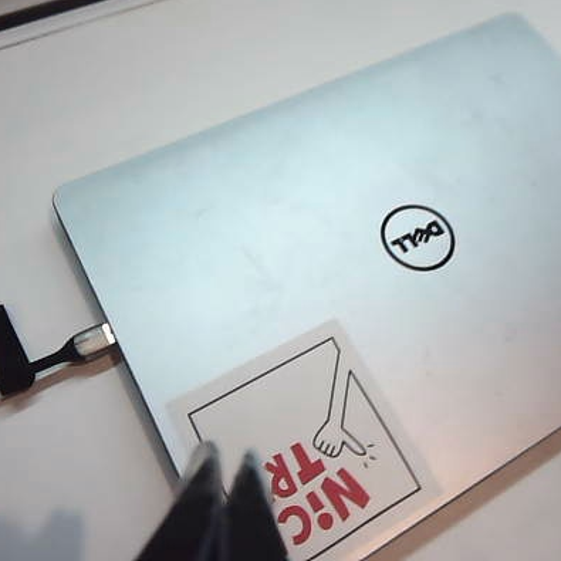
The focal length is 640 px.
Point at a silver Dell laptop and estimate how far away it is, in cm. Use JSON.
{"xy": [431, 202], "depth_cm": 35.5}
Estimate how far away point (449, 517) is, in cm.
29.5
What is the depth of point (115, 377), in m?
0.314
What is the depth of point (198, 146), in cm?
36.0
